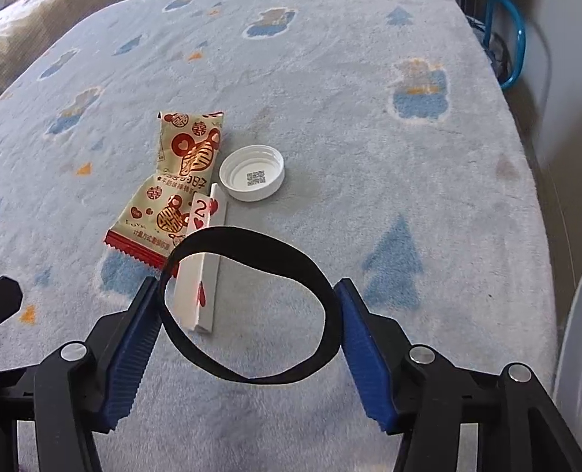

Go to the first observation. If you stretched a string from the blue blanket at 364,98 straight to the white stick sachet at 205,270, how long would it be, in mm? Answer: I'd say 173mm.
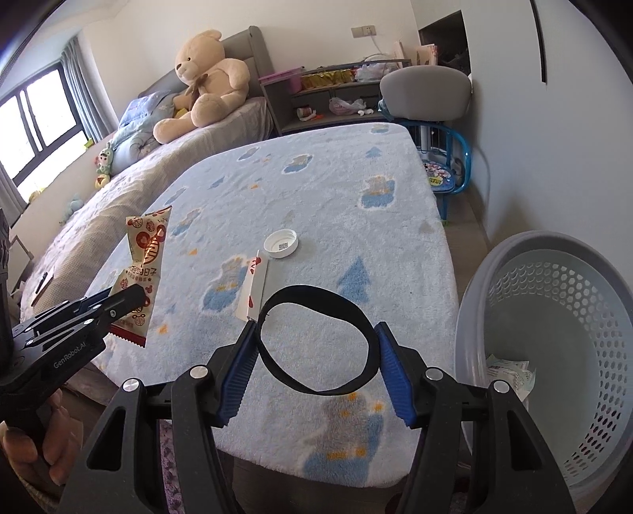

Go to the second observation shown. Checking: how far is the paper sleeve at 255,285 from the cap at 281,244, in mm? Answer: Around 67mm.
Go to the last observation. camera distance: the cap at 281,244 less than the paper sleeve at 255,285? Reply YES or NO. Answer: NO
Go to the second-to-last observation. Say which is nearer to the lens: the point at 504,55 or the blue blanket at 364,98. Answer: The blue blanket at 364,98 is closer to the camera.
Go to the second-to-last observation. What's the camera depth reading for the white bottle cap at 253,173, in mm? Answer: Roughly 221mm.
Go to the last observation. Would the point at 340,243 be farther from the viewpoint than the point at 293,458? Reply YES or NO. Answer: YES
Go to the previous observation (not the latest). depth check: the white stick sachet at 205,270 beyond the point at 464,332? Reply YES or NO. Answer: YES
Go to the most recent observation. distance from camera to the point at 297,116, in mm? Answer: Looks like 1362mm.
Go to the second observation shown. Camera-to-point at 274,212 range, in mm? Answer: It's about 340mm away.
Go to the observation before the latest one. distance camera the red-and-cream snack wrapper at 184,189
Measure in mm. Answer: The depth is 198mm.
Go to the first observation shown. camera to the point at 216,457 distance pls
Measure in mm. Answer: Depth: 134mm.
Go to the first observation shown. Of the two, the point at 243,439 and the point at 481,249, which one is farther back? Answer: I think the point at 481,249.
